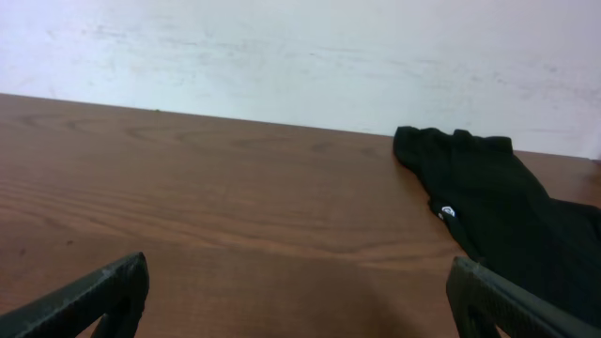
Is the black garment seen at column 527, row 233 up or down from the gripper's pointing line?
Down.
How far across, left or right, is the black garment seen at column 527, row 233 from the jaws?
Right 26.9 cm.
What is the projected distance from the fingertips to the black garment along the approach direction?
Approximately 22.1 cm.
